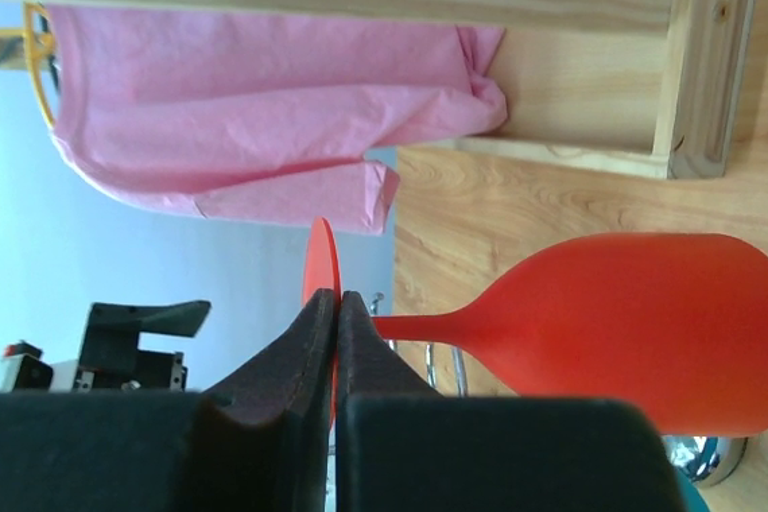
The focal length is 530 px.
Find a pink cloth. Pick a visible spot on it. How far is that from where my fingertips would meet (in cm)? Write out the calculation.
Where the fingertips would meet: at (338, 302), depth ≈ 14.9 cm
Pink cloth: at (205, 115), depth ≈ 50.4 cm
Forward = object depth - fingertip depth = 50.4 - 14.9 = 35.5 cm
Right of the fingertips ≈ -14.4 cm
Down from the fingertips ≈ -13.4 cm
Total distance = √(forward² + right² + down²) = √(35.5² + (-14.4)² + (-13.4)²) = 40.6 cm
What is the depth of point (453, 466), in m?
0.031
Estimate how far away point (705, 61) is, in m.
0.332
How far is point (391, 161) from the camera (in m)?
0.948
